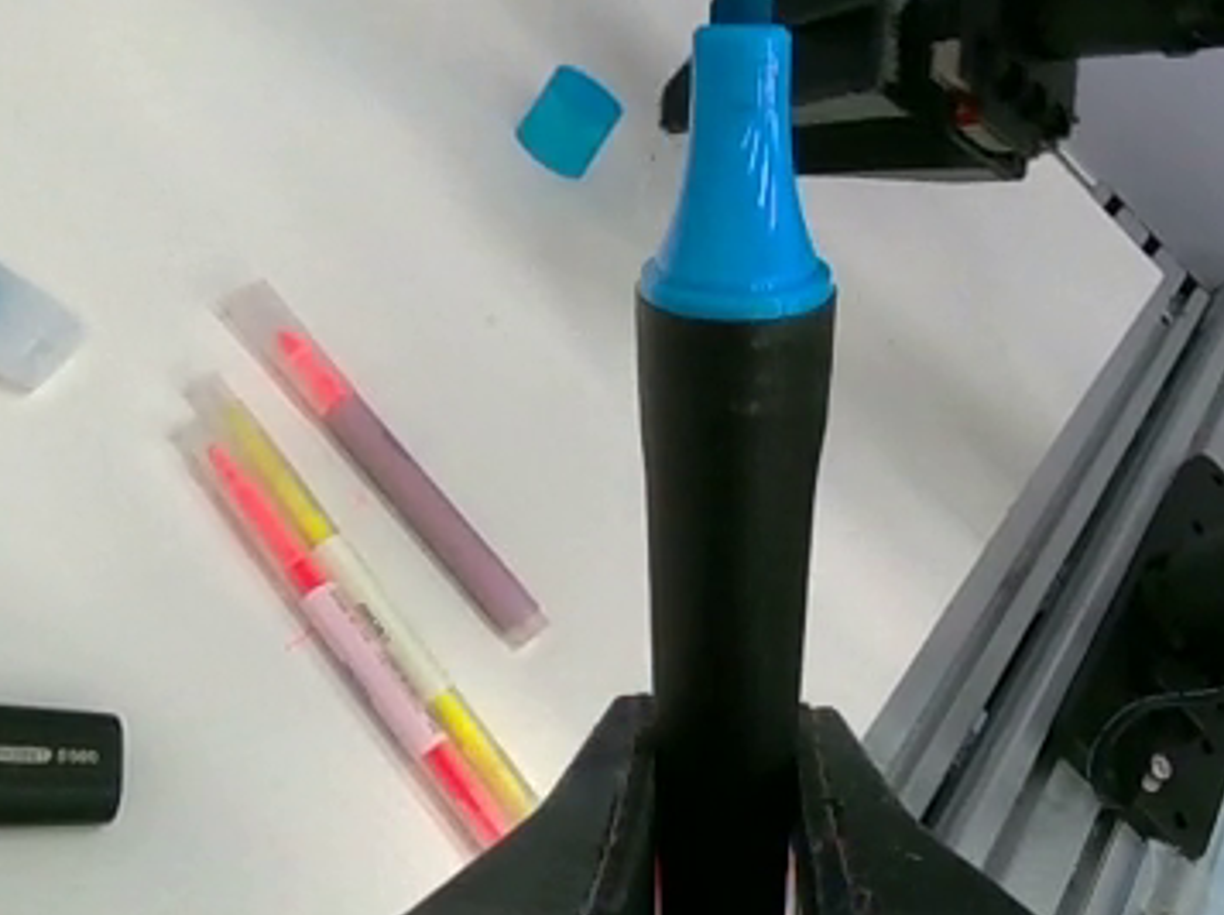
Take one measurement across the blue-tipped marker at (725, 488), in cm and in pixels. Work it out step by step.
Physical size: about 1.4 cm
Opposite edges: (646, 488), (814, 488)
Size in the image = 814 - 646 = 168 px
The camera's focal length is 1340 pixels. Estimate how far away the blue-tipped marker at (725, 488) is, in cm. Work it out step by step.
Depth = focal length * physical size / size in the image = 1340 * 1.4 / 168 = 11.2 cm
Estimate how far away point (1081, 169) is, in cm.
75.3
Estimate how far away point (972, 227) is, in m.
0.591
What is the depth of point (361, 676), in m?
0.326
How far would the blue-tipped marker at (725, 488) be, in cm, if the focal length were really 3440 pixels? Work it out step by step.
Depth = focal length * physical size / size in the image = 3440 * 1.4 / 168 = 28.7 cm
